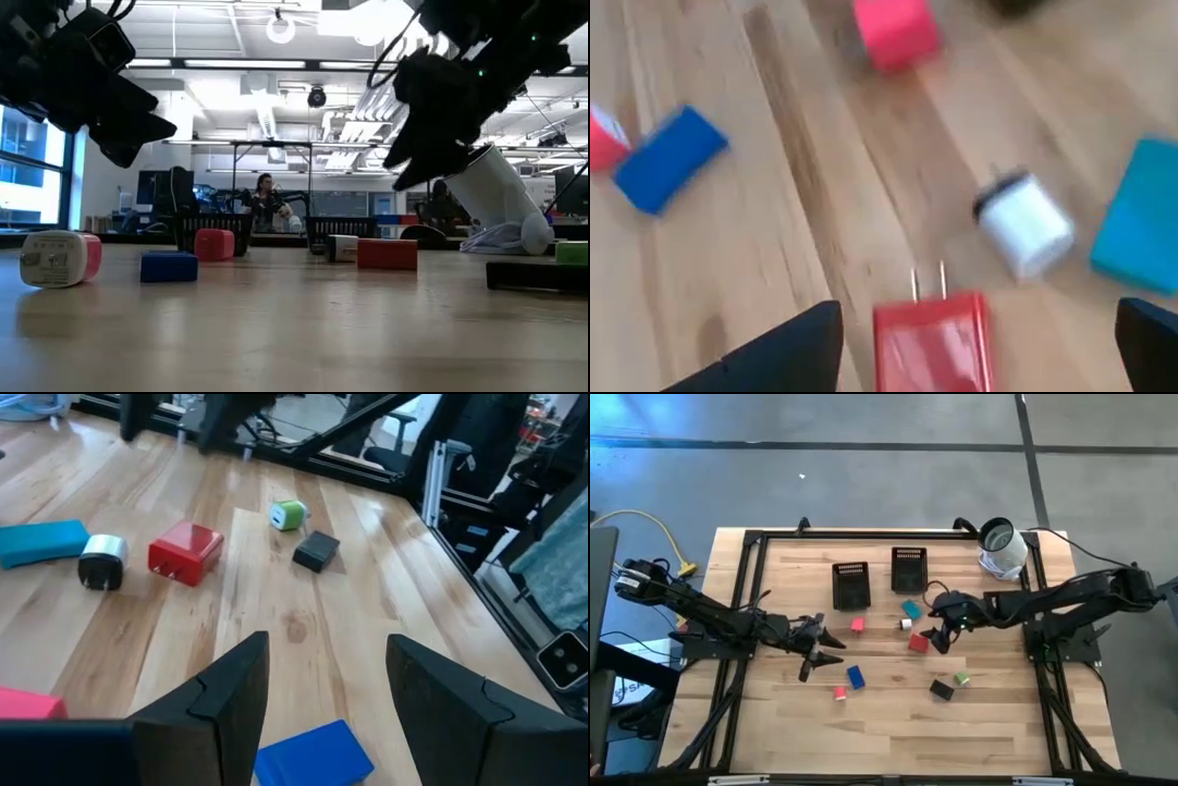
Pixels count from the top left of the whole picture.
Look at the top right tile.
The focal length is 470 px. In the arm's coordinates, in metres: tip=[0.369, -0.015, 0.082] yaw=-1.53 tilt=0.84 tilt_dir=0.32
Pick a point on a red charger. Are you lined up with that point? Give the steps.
Red charger: pixel (936, 369)
Going straight down, the gripper lands at: (1038, 376)
Offset right in the image ≈ -0.035 m
Offset up in the image ≈ 0.000 m
Image right, in the arm's axes = (cos(yaw), sin(yaw)) = (cos(-1.53), sin(-1.53)) = (0.041, -0.999)
Image up, in the arm's axes = (-sin(yaw), cos(yaw)) = (0.999, 0.041)
Move = offset right × image right + offset up × image up = -0.035 × (0.041, -0.999) + 0.000 × (0.999, 0.041) = (-0.001, 0.035) m
New position = tip + move = (0.369, -0.015) + (-0.001, 0.035) = (0.368, 0.020) m
Length of the move = √((-0.001)² + 0.035²) = 0.035 m
Lined up (within 0.02 m)? 0.035 ≥ 0.02, so no
